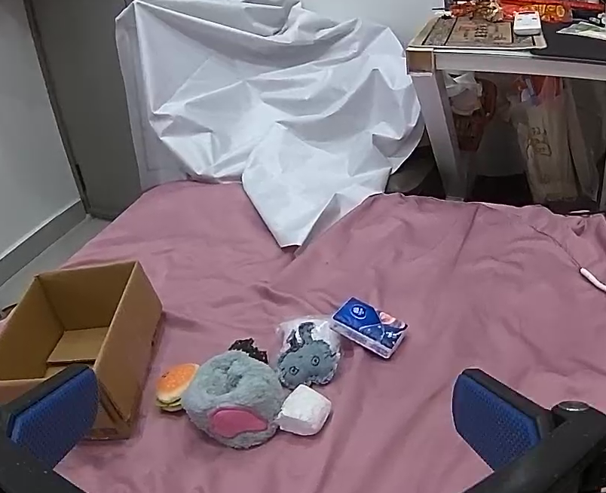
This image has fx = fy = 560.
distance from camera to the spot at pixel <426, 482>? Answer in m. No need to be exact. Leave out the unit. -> 0.45
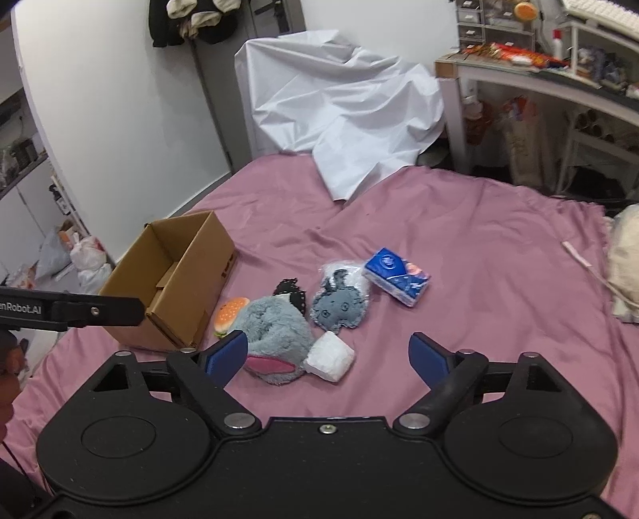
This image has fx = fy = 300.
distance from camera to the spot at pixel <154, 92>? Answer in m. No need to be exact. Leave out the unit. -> 1.17
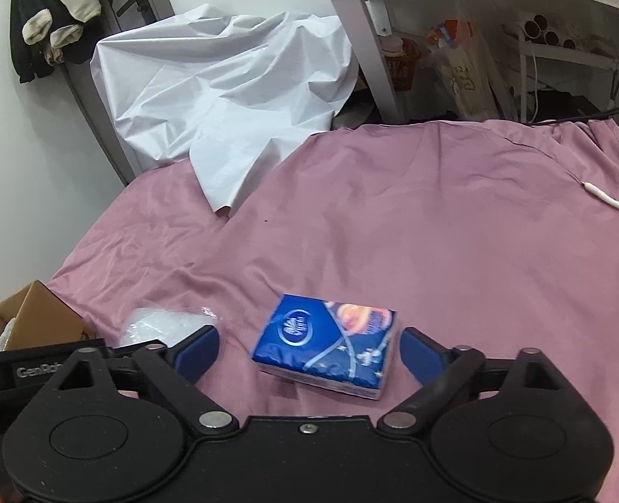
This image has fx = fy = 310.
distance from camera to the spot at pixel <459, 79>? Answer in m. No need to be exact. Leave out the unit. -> 0.56
